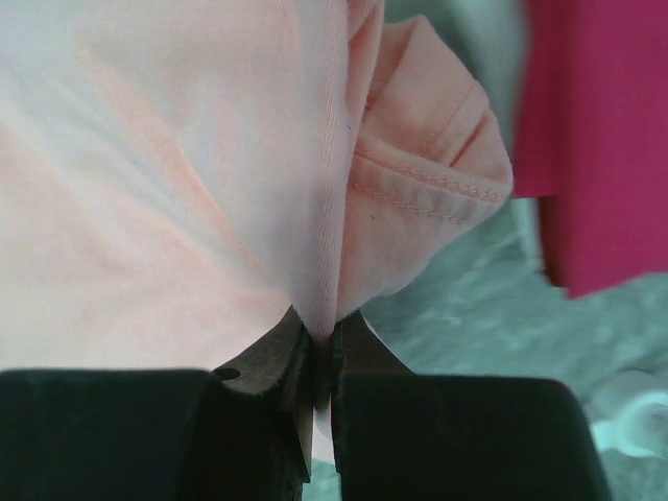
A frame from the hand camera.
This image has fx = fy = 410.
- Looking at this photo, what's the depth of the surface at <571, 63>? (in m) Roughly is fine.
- Approx. 0.16 meters
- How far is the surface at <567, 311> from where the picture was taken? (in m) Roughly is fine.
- Approx. 0.29 meters
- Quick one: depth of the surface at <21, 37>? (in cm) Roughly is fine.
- Approx. 15 centimeters
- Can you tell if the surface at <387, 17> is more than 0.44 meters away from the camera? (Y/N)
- N
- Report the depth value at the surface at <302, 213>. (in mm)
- Approx. 118 millimeters
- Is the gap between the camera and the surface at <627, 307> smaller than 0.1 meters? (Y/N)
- N
